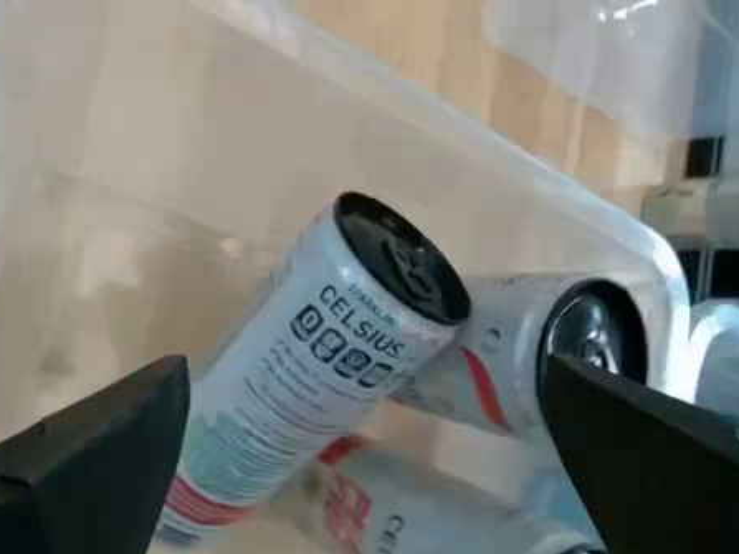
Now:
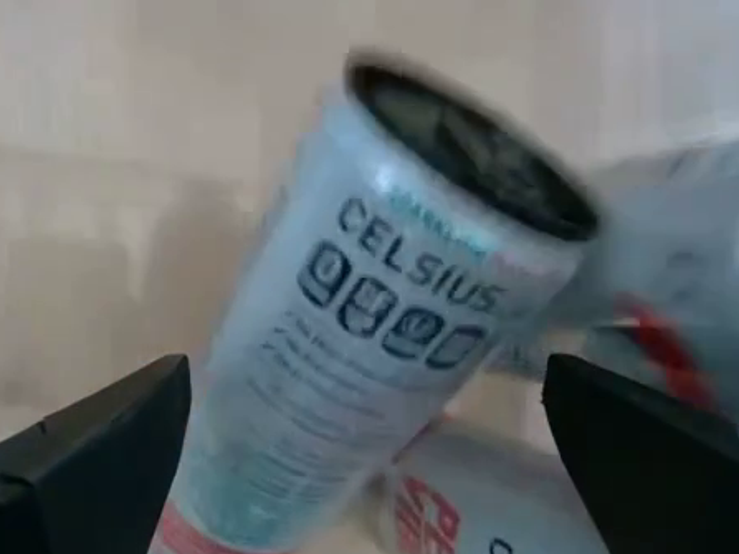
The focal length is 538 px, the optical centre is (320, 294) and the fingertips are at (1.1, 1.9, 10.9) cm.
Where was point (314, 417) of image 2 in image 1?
[286, 408]
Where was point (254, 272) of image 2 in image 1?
[260, 312]
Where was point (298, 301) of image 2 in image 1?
[288, 336]
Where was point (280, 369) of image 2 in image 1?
[269, 375]
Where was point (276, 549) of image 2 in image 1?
[238, 503]
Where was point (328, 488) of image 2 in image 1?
[283, 459]
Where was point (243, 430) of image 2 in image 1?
[236, 412]
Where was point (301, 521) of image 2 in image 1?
[260, 482]
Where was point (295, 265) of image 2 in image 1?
[290, 315]
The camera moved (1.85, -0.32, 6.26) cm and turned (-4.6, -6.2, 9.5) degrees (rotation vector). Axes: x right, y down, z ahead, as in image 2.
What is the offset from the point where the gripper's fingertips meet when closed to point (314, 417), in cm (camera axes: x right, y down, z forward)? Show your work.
In image 1: (286, 408)
Lens distortion: small
Without the rotation = (286, 408) rotated by (4.6, 6.2, -9.5) degrees = (360, 363)
Disparity in y = 363 - 417 = -54 px
Pixels from centre = 363 - 294 = 69 px
Depth = (focal length · move down - pixels from centre · move ahead) / disparity = (538 · (-0.32) - 69 · 6.26) / (-54) = (-172.16 - 431.94) / (-54) = -604.1 / (-54) = 11.2 cm
Right of the camera = (x - centre x) · depth / focal length = (314 - 320) · 11.2 / 538 = -0.1 cm
Down from the camera = (y - centre y) · depth / focal length = (417 - 294) · 11.2 / 538 = 2.6 cm
Offset = (right, down, depth) - fingertips = (-0.1, 2.6, 11.2) - (1.1, 1.9, 10.9) = (-1.2, 0.7, 0.3) cm
Between the fingers? yes
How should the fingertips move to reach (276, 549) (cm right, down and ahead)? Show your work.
In image 1: (238, 503)
Lens distortion: small
Without the rotation = (238, 503) rotated by (4.6, 6.2, -9.5) degrees = (329, 459)
Disparity in y = 459 - 549 = -90 px
Pixels from centre = 459 - 294 = 165 px
Depth = (focal length · move down - pixels from centre · move ahead) / disparity = (538 · (-0.32) - 165 · 6.26) / (-90) = (-172.16 - 1032.9) / (-90) = -1205.06 / (-90) = 13.4 cm
Right of the camera = (x - centre x) · depth / focal length = (276 - 320) · 13.4 / 538 = -1.1 cm
Down from the camera = (y - centre y) · depth / focal length = (549 - 294) · 13.4 / 538 = 6.4 cm
Offset = (right, down, depth) - fingertips = (-1.1, 6.4, 13.4) - (1.1, 1.9, 10.9) = (-2.2, 4.5, 2.5) cm
Between the fingers? no
